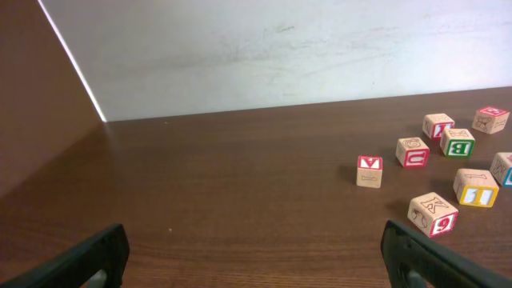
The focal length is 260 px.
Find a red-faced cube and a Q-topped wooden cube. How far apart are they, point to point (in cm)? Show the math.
Red-faced cube: pixel (413, 151), depth ~ 35.5 cm
Q-topped wooden cube: pixel (491, 117), depth ~ 39.7 cm
Offset in the image plane ~ 15.7 cm
Depth offset = 39.7 - 35.5 = 4.2 cm
Total distance = sqrt(offset in the image plane**2 + depth offset**2) = sqrt(15.7**2 + 4.2**2) = 16.3 cm
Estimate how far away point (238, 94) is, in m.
0.63
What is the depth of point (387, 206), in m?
0.32
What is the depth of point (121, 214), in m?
0.38
